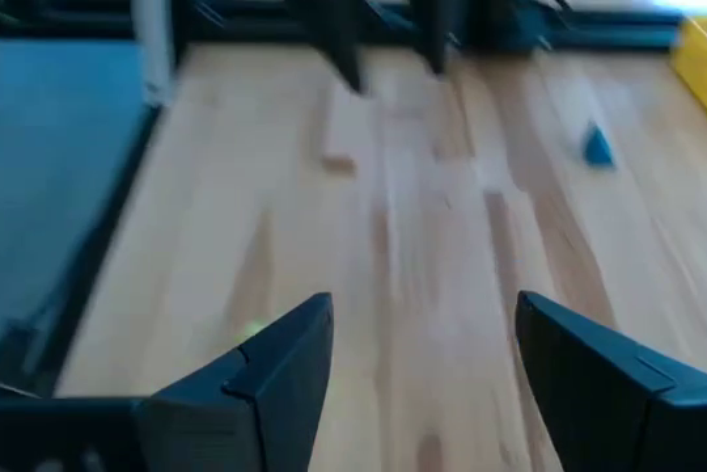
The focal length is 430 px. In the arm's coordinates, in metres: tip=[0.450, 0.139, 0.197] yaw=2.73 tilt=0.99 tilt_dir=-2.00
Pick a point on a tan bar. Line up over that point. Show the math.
Tan bar: pixel (342, 138)
Going straight down, the gripper lands at: (400, 450)
Offset right in the image ~ -0.055 m
Offset up in the image ~ 0.281 m
Image right, in the arm's axes = (cos(yaw), sin(yaw)) = (cos(2.73), sin(2.73)) = (-0.916, 0.400)
Image up, in the arm's axes = (-sin(yaw), cos(yaw)) = (-0.400, -0.916)
Move = offset right * image right + offset up * image up = -0.055 * (-0.916, 0.400) + 0.281 * (-0.400, -0.916) = (-0.062, -0.279) m
New position = tip + move = (0.450, 0.139) + (-0.062, -0.279) = (0.388, -0.140) m
Distance to move = sqrt((-0.062)**2 + (-0.279)**2) = 0.286 m
Already lined up (within 0.02 m)? 0.286 >= 0.02, so no
